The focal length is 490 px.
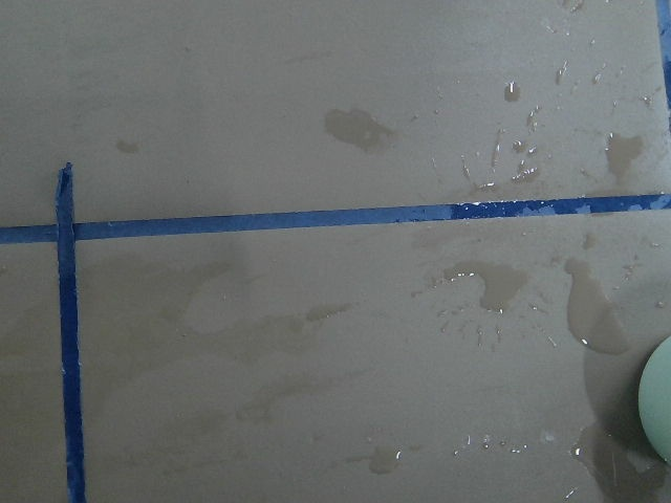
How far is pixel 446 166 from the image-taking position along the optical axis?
31.1 centimetres

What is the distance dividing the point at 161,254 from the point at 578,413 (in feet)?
0.918

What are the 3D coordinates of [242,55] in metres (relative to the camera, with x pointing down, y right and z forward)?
(-0.124, -0.058, 0.303)

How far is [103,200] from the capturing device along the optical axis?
0.956ft

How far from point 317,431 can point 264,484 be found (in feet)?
0.144

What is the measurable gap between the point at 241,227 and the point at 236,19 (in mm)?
130

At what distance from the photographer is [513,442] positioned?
307mm

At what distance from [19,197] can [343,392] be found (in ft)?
0.740

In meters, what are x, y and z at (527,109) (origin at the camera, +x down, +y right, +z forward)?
(-0.095, 0.125, 0.318)

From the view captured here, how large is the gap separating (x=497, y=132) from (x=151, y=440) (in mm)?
286

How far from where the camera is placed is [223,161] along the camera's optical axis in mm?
299

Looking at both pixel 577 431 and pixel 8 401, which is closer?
pixel 8 401

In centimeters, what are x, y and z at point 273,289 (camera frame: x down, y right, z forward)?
(2.2, -3.8, 29.8)

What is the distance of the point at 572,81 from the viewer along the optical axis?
0.321m

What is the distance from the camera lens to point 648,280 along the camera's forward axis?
0.320 m

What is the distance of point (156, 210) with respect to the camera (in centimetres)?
29.4

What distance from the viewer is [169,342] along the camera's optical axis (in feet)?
0.956

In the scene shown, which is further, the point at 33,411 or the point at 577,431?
the point at 577,431

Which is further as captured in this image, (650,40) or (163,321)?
(650,40)

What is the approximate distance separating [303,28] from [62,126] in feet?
0.519

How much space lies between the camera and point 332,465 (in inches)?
11.69
